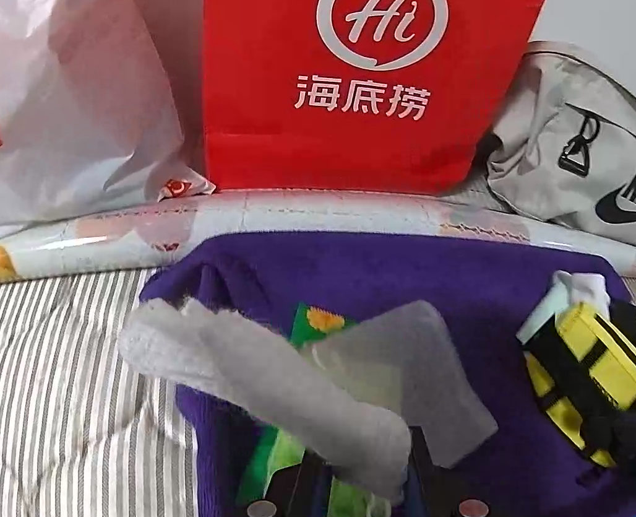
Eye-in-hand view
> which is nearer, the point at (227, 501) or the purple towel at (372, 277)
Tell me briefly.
Should be the point at (227, 501).
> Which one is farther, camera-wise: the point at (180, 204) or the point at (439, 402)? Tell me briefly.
That would be the point at (180, 204).
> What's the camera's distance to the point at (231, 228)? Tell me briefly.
Roughly 226 millimeters from the viewpoint.
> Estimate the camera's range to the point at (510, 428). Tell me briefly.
Somewhere near 189 millimeters.
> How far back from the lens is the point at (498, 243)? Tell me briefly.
The depth is 258 millimeters.
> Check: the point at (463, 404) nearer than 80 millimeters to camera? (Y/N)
N
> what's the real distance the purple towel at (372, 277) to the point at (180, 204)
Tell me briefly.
Best guess: 134 millimeters.
